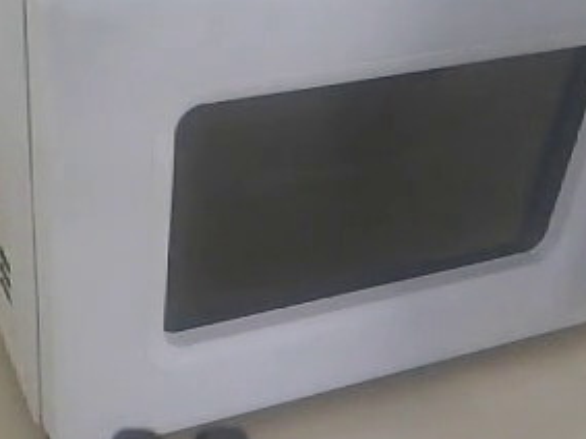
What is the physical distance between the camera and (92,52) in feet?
1.207

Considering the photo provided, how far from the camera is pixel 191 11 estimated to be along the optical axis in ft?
1.227

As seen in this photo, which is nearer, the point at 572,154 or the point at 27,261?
the point at 27,261

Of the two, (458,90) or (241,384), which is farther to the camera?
(241,384)

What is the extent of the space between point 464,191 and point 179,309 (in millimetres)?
152

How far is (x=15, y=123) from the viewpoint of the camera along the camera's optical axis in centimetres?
42.2

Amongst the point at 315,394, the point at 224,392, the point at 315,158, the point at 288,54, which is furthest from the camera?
the point at 315,394

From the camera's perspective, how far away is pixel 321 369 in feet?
1.741

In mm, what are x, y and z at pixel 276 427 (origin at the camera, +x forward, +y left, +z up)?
(540, 9, -111)

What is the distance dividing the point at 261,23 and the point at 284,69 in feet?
0.080

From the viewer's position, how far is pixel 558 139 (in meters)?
0.517

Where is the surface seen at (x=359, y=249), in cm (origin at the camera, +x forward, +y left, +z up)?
(49.5, -3.2, -1.5)

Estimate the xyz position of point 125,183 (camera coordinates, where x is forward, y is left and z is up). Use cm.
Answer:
(40.5, 6.7, 1.5)

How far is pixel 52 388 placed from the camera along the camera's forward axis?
45.7 centimetres

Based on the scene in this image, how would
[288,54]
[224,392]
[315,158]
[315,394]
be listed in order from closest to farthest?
[288,54]
[315,158]
[224,392]
[315,394]

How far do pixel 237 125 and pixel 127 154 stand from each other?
0.155 ft

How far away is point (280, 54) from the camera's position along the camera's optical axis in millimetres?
402

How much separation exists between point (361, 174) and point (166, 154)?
0.101 metres

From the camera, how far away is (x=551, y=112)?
0.502 metres

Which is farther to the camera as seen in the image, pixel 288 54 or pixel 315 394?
pixel 315 394

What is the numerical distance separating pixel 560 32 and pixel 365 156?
10.1 centimetres

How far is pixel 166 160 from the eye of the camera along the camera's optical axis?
40.6cm

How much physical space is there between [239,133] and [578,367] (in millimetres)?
296
